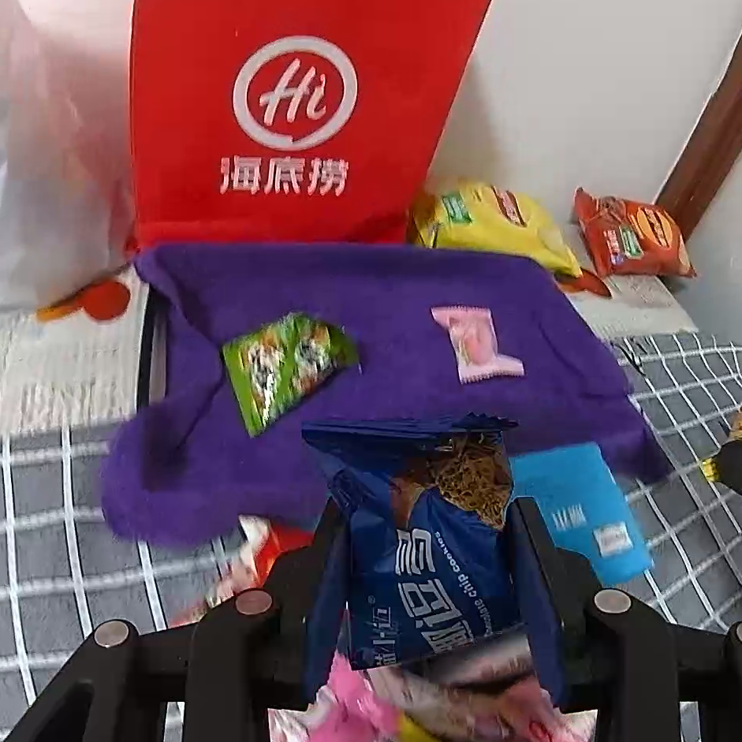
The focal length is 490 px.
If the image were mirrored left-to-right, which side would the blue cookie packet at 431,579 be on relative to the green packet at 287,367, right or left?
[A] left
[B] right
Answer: [A]
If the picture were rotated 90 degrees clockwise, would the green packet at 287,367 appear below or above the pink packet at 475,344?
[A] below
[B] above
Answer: [B]
